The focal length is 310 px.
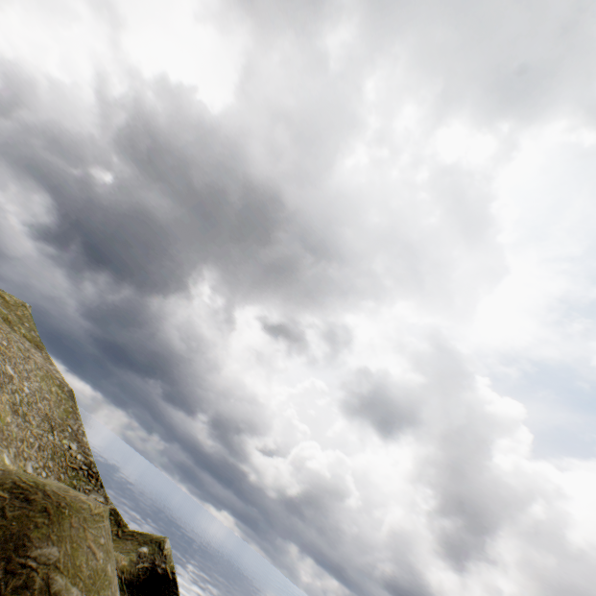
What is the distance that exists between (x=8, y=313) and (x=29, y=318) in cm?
801

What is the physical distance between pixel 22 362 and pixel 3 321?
15.0 metres

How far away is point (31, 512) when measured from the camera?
15.7 meters

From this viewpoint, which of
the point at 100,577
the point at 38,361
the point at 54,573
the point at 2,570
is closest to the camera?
the point at 2,570

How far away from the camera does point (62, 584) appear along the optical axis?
47.5ft

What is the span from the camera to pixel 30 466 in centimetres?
3296

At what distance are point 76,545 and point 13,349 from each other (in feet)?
117

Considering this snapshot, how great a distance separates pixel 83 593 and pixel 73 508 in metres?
4.21

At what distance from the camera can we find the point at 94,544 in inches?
692

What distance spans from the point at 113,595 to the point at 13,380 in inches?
1230

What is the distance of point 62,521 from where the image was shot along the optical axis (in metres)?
16.5

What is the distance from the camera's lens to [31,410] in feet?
124

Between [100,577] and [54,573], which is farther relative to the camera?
[100,577]

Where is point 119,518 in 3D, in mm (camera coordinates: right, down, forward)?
(-21451, 26606, 37048)

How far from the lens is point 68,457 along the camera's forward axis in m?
39.8

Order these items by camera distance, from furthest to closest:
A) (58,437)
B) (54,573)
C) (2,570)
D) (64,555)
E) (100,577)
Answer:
(58,437)
(100,577)
(64,555)
(54,573)
(2,570)

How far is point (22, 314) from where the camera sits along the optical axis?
61838mm

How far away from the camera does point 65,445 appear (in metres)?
40.5

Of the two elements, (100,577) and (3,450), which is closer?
(100,577)

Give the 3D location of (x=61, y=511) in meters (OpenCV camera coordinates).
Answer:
(-13.00, 11.76, 16.95)

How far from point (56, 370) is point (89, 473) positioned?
2210 centimetres

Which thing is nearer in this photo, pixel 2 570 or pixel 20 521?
pixel 2 570

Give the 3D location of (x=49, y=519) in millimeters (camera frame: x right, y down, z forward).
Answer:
(-12882, 11516, 15954)
